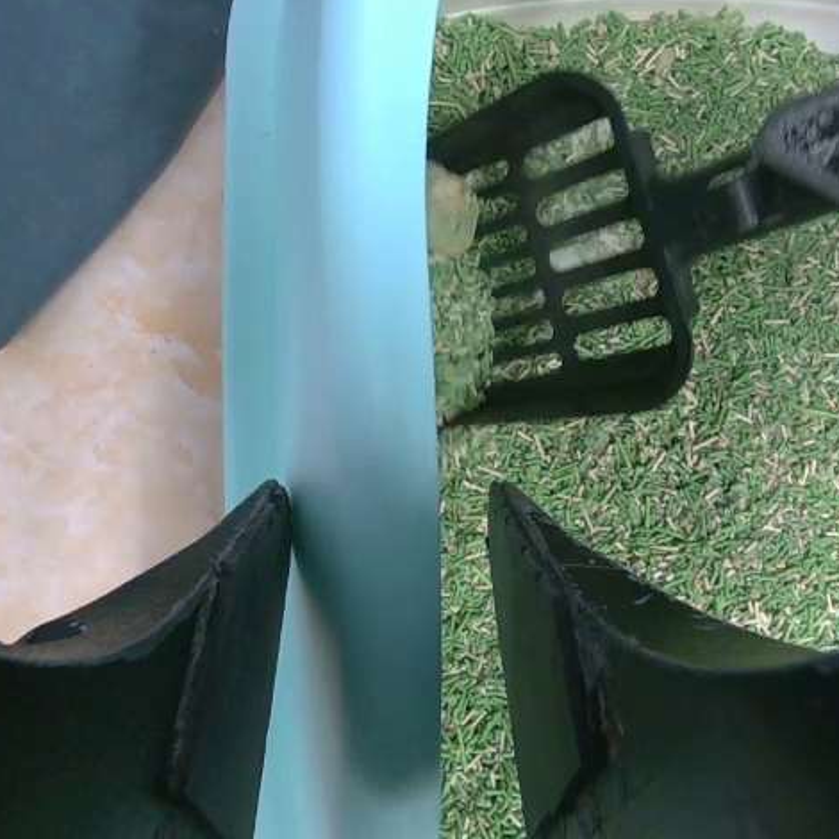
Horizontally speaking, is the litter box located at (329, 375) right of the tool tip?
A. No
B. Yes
A

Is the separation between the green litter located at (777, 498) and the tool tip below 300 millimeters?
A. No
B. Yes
B

